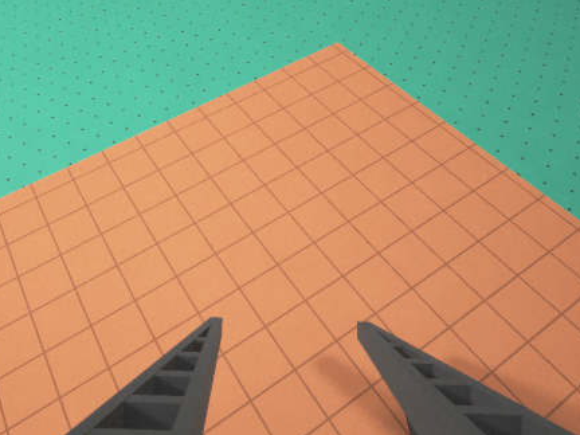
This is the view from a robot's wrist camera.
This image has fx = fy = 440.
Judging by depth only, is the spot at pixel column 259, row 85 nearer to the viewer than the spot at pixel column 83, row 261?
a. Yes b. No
b. No
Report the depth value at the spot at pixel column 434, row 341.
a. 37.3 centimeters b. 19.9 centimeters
b. 19.9 centimeters
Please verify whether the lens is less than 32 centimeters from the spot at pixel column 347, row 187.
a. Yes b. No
a. Yes
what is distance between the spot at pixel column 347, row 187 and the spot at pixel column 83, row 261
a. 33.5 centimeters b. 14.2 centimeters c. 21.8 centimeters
b. 14.2 centimeters
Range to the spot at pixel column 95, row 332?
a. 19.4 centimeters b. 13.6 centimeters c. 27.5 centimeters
a. 19.4 centimeters
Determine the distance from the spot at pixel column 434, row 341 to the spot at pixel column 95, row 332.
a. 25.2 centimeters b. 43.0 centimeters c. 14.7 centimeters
c. 14.7 centimeters
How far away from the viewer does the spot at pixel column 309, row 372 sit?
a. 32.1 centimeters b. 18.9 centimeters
b. 18.9 centimeters
